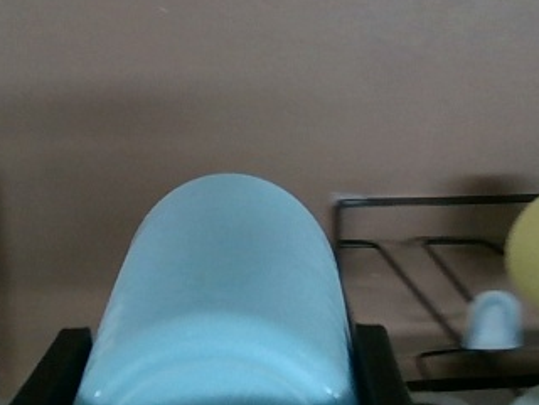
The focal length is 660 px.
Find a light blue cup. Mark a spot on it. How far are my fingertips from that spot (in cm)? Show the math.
Where the fingertips would meet: at (223, 354), depth ≈ 16.4 cm
Light blue cup: at (216, 399), depth ≈ 11.4 cm
Forward = object depth - fingertip depth = 11.4 - 16.4 = -5.0 cm
Right of the fingertips ≈ 0.2 cm
Down from the fingertips ≈ -1.1 cm
Distance = √(forward² + right² + down²) = √((-5.0)² + 0.2² + (-1.1)²) = 5.1 cm
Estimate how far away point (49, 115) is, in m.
0.403
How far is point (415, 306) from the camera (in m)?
0.430
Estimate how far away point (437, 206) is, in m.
0.422
